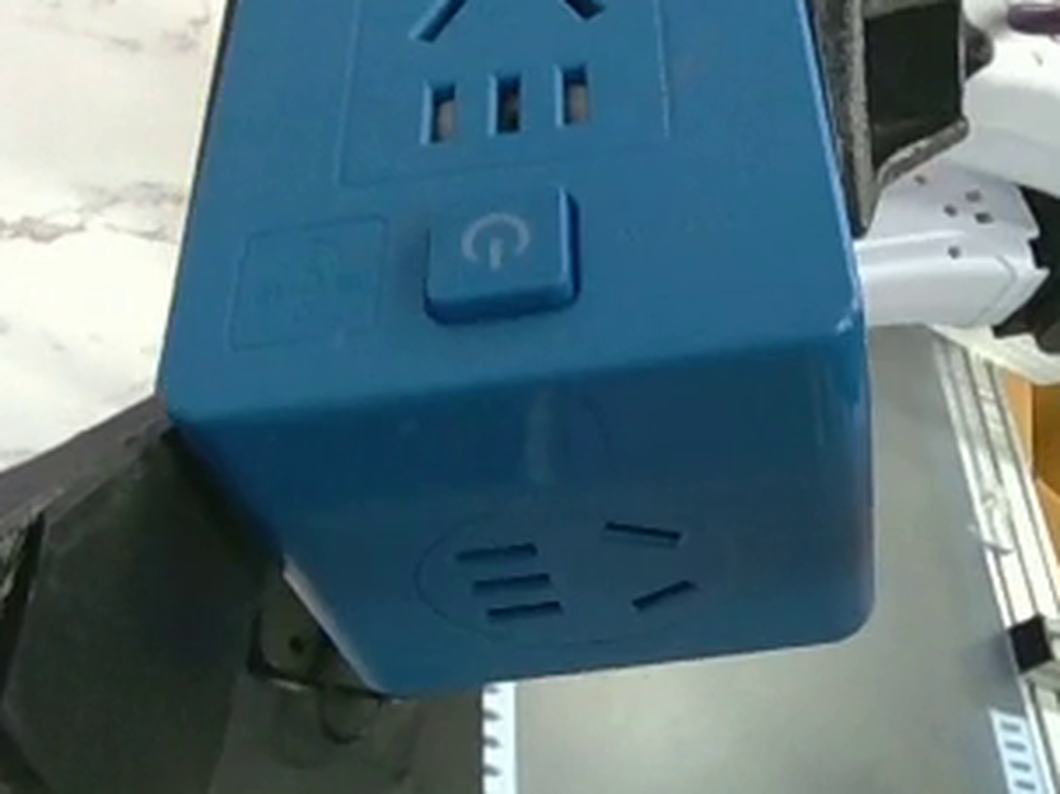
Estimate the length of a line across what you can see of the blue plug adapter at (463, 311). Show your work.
Real span ≈ 5.7 cm
Endpoints: (164, 352), (851, 260)
Span in pixels = √((851 - 164)² + (352 - 260)²) = 693 px
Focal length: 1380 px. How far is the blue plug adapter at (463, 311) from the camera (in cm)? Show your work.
Distance from the camera = focal length × real span / span in pixels = 1380 × 5.7 / 693 = 11.4 cm
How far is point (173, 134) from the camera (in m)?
0.593
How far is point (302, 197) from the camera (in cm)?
12.1
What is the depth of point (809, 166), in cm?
11.5
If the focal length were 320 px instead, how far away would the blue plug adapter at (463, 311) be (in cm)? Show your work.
Distance from the camera = focal length × real span / span in pixels = 320 × 5.7 / 693 = 2.6 cm
